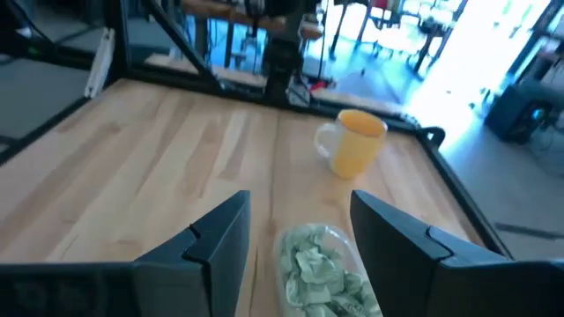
the on-screen vertical direction for getting the tub located at (319, 263) to the mug is up
Pushing the tub located at (319, 263) to the mug moves it, in depth from the camera, farther
